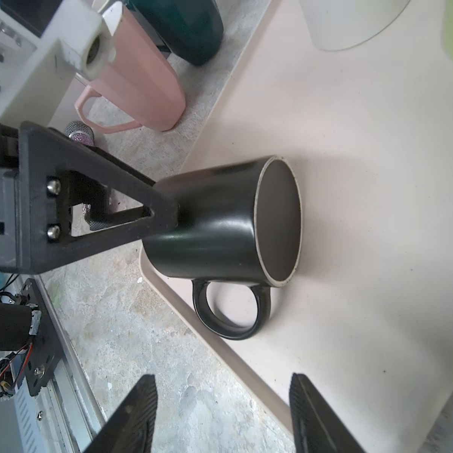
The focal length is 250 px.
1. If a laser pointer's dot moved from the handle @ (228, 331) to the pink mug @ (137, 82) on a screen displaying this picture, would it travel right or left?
Left
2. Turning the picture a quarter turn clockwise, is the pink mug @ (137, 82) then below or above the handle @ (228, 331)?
Above
